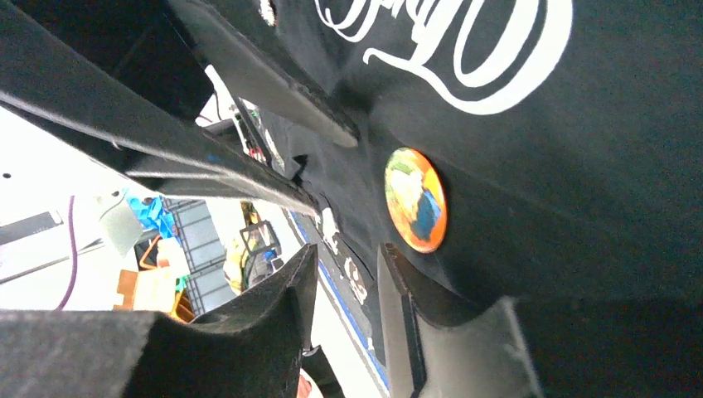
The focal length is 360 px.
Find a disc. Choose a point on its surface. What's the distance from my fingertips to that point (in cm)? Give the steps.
Where the fingertips would meet: pixel (347, 248), depth: about 14.9 cm
Disc: pixel (414, 186), depth: about 14.4 cm
Ahead = object depth - fingertip depth = 14.4 - 14.9 = -0.5 cm
Right of the fingertips: about 2.7 cm
Down from the fingertips: about -2.6 cm
Distance = sqrt(ahead^2 + right^2 + down^2) = sqrt((-0.5)^2 + 2.7^2 + (-2.6)^2) = 3.8 cm
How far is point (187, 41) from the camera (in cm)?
15.1
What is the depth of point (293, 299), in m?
0.11
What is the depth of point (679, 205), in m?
0.06
